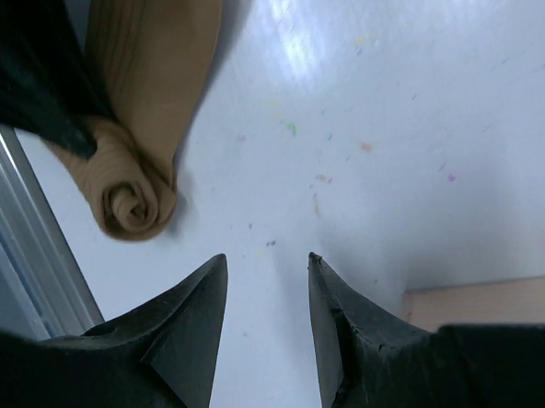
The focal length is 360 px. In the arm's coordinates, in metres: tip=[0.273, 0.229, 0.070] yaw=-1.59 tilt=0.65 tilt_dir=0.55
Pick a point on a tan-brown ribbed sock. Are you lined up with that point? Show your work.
Tan-brown ribbed sock: pixel (149, 48)
Going straight down, the gripper lands at: (311, 219)
Offset right in the picture ≈ -0.092 m
Offset up in the picture ≈ 0.090 m
Picture right, in the arm's axes = (cos(yaw), sin(yaw)) = (cos(-1.59), sin(-1.59)) = (-0.019, -1.000)
Picture up, in the arm's axes = (-sin(yaw), cos(yaw)) = (1.000, -0.019)
Move = offset right * picture right + offset up * picture up = -0.092 * (-0.019, -1.000) + 0.090 * (1.000, -0.019) = (0.092, 0.090) m
New position = tip + move = (0.273, 0.229) + (0.092, 0.090) = (0.365, 0.319) m
Distance to move = sqrt(0.092^2 + 0.090^2) = 0.129 m
Lined up (within 0.02 m)? 0.129 >= 0.02, so no
